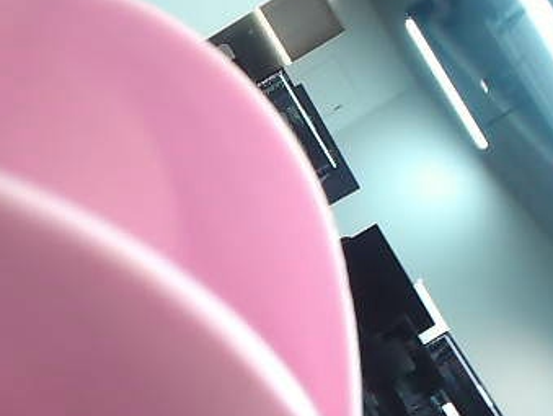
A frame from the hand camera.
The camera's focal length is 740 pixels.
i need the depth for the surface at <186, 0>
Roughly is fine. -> It's 7 feet away.
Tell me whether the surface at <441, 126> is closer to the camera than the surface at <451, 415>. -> no
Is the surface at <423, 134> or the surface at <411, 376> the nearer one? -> The surface at <411, 376> is closer to the camera.
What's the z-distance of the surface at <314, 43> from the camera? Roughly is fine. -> About 19 feet.
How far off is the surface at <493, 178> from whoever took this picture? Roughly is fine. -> Somewhere near 17 feet.
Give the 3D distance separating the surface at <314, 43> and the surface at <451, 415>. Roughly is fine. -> About 10 feet apart.
